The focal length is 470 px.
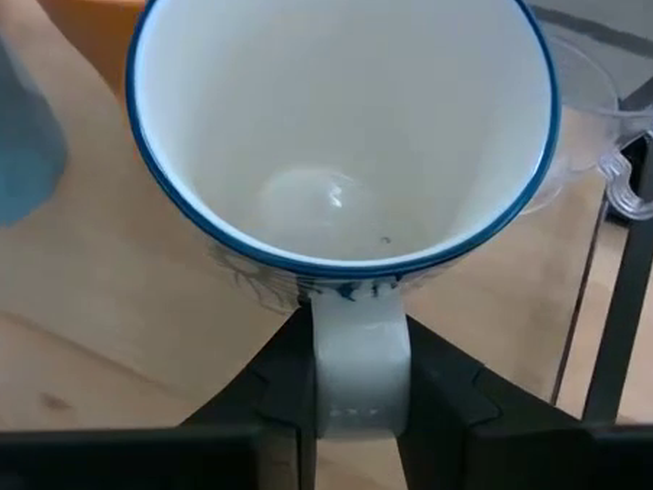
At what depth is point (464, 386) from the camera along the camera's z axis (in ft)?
0.228

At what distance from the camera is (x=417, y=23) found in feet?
0.360

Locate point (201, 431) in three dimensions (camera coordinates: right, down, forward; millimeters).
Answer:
(-9, 14, 35)

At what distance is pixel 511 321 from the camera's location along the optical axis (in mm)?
198

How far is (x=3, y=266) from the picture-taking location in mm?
196

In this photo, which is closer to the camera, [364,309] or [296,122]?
[364,309]

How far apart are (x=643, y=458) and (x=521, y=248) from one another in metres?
0.186

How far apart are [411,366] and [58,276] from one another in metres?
0.172

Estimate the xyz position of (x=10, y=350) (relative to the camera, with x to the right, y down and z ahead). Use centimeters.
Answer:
(-22.3, 7.4, 32.3)

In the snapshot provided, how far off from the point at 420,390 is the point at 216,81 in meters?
0.081

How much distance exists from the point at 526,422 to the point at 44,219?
21.0 cm

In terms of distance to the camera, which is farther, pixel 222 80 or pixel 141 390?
pixel 141 390

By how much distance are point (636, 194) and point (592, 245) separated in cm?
4.1

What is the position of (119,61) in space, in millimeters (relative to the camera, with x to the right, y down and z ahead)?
(-64, -56, 143)

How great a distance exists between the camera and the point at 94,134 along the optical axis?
21.8 cm

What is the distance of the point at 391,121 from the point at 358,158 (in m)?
0.016

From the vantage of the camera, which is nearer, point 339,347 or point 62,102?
point 339,347

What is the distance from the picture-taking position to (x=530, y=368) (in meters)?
0.192

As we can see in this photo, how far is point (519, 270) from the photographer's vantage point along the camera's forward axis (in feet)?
0.678

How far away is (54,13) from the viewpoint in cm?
13.5

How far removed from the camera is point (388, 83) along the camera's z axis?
0.398 ft

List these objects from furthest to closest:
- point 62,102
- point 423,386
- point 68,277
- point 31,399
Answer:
point 31,399 → point 62,102 → point 68,277 → point 423,386

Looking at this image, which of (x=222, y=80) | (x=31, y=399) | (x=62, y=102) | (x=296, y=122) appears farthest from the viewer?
(x=31, y=399)
